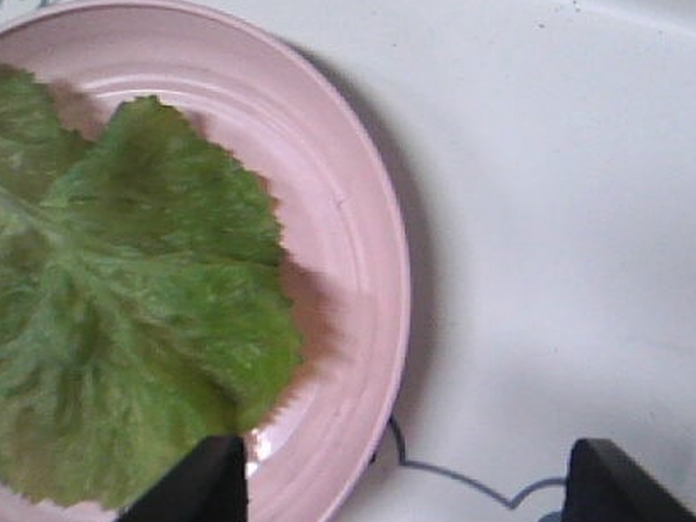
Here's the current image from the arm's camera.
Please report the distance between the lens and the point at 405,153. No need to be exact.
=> Roughly 0.27 m from the viewpoint.
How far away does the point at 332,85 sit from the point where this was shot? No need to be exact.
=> 0.26 m from the camera.
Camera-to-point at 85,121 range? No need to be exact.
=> Looks like 0.29 m.
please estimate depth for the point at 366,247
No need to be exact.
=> The camera is 0.26 m from the point at 366,247.
